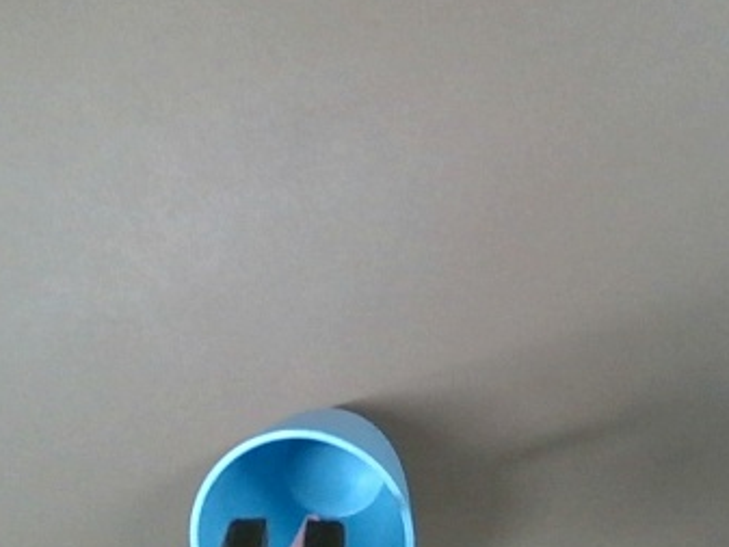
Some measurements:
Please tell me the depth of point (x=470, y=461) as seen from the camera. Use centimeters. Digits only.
39.2
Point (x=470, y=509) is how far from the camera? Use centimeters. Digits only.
39.2
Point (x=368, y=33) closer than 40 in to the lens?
yes
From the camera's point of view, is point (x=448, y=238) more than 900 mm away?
no
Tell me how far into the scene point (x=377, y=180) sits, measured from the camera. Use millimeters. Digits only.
392
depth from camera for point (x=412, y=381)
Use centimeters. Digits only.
39.3
